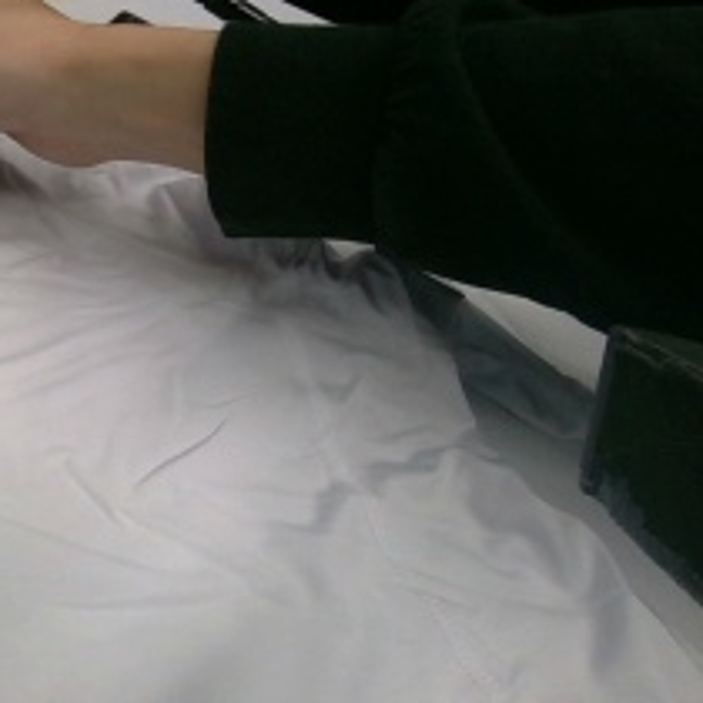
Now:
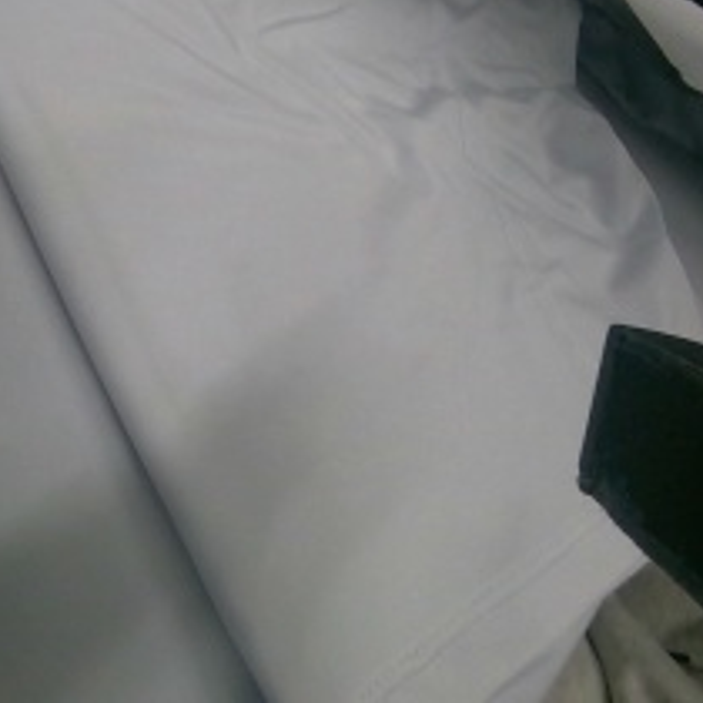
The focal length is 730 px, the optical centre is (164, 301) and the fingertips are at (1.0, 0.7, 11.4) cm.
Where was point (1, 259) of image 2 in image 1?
out of view
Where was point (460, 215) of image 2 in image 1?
[395, 642]
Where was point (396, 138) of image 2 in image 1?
[303, 567]
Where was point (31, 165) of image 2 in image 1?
out of view
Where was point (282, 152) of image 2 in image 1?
[178, 634]
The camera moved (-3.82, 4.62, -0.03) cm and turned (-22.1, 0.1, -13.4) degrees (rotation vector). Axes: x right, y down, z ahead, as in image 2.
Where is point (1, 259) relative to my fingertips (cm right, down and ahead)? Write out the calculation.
Same point in image 1: out of view, so can't triangulate
Depth ≈ 14.6 cm
Right of the camera = (x - centre x) * depth / focal length = (1 - 164) * 14.6 / 730 = -3.3 cm
Down from the camera = (y - centre y) * depth / focal length = (259 - 301) * 14.6 / 730 = -0.8 cm
Offset = (right, down, depth) - fingertips = (-3.3, -0.8, 14.6) - (1.0, 0.7, 11.4) = (-4.3, -1.5, 3.2) cm
Between the fingers? no
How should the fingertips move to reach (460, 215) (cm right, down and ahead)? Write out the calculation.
Same point in image 1: (395, 642)
Lens distortion: small
With the camera's turn undone = (395, 642) rotated by (22.1, -0.1, 13.4) degrees = (324, 379)
Disparity in y = 379 - 215 = 164 px
Pixels from centre = 379 - 301 = 78 px
Depth = (focal length * move down - pixels from centre * move ahead) / disparity = (730 * 4.62 - 78 * (-0.03)) / 164 = (3372.6 - (-2.34)) / 164 = 3374.94 / 164 = 20.6 cm
Right of the camera = (x - centre x) * depth / focal length = (460 - 164) * 20.6 / 730 = 8.4 cm
Down from the camera = (y - centre y) * depth / focal length = (215 - 301) * 20.6 / 730 = -2.4 cm
Offset = (right, down, depth) - fingertips = (8.4, -2.4, 20.6) - (1.0, 0.7, 11.4) = (7.4, -3.1, 9.2) cm
Between the fingers? no
